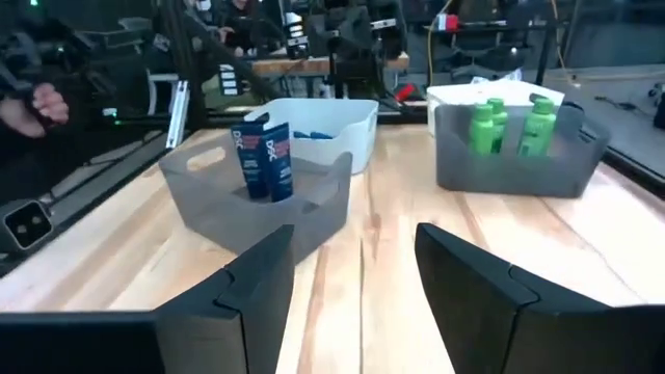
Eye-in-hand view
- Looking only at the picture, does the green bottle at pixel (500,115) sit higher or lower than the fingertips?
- The green bottle at pixel (500,115) is higher in the picture.
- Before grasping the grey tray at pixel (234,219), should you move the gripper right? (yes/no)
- No
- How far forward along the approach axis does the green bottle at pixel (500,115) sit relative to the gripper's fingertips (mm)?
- I'd say 369 mm.
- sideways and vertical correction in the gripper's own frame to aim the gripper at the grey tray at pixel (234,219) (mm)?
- You'd move 101 mm left and 86 mm down.
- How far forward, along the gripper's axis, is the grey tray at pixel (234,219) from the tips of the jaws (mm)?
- The grey tray at pixel (234,219): 187 mm.
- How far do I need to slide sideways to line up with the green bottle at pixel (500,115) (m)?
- Around 0.221 m right.
